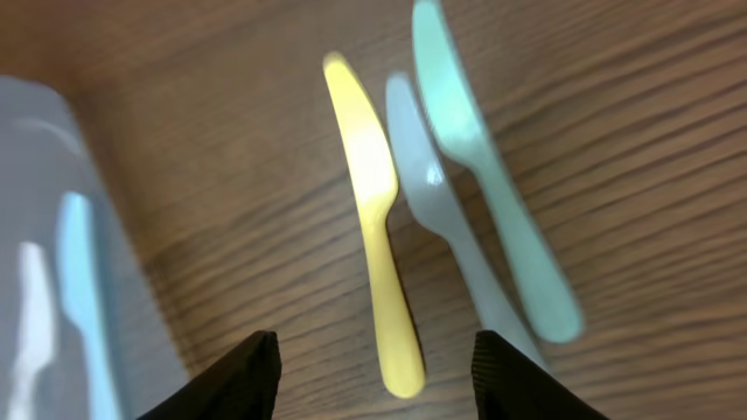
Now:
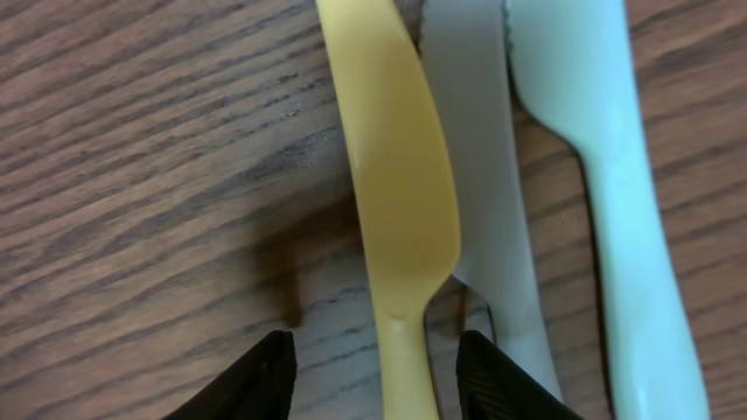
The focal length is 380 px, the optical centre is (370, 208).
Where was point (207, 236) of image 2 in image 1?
[307, 215]
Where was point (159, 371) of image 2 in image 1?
[276, 294]
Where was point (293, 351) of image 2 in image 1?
on the gripper
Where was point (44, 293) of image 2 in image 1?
[226, 248]
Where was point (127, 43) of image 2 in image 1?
[281, 128]
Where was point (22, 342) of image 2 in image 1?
[210, 277]
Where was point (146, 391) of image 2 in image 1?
[268, 307]
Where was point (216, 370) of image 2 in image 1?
[306, 293]
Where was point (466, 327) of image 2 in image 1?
on the gripper
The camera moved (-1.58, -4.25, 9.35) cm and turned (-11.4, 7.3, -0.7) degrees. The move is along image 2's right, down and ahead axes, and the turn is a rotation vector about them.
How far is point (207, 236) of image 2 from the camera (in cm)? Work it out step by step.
Match in image 1: (307, 215)
Lens distortion: small
Without the rotation = (307, 215) rotated by (11.4, -7.3, 0.7) degrees = (255, 136)
Disparity in y = 136 - 236 = -100 px
Pixels from centre = 136 - 208 = -72 px
Depth = (focal length * move down - pixels from centre * move ahead) / disparity = (380 * (-4.25) - (-72) * 9.35) / (-100) = (-1615 - (-673.2)) / (-100) = -941.8 / (-100) = 9.4 cm
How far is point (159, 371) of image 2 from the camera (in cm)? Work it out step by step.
Match in image 1: (276, 294)
Lens distortion: small
Without the rotation = (276, 294) rotated by (11.4, -7.3, 0.7) degrees = (225, 217)
Disparity in y = 217 - 371 = -154 px
Pixels from centre = 217 - 208 = 9 px
Depth = (focal length * move down - pixels from centre * move ahead) / disparity = (380 * (-4.25) - 9 * 9.35) / (-154) = (-1615 - 84.15) / (-154) = -1699.15 / (-154) = 11.0 cm
